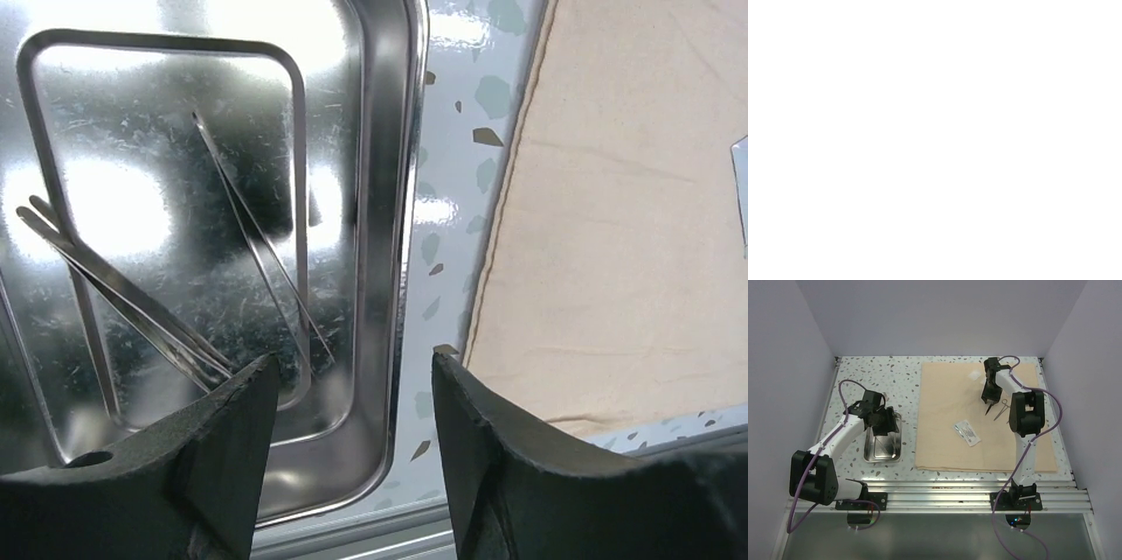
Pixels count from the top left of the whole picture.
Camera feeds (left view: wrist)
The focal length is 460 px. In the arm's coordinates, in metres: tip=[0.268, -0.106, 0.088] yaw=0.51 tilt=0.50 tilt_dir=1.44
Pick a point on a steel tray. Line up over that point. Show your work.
Steel tray: pixel (391, 233)
Where the gripper would land: (312, 269)
Gap right in the image ≈ 0.027 m
Gap up in the image ≈ 0.026 m
Image right, in the arm's axes = (cos(yaw), sin(yaw)) = (cos(0.51), sin(0.51)) = (0.873, 0.488)
Image up, in the arm's axes = (-sin(yaw), cos(yaw)) = (-0.488, 0.873)
Move = gap right × image right + gap up × image up = 0.027 × (0.873, 0.488) + 0.026 × (-0.488, 0.873) = (0.011, 0.036) m
New position = tip + move = (0.268, -0.106) + (0.011, 0.036) = (0.279, -0.070) m
Distance to move = √(0.011² + 0.036²) = 0.038 m
Lined up before moving (within 0.02 m)? 0.038 ≥ 0.02, so no
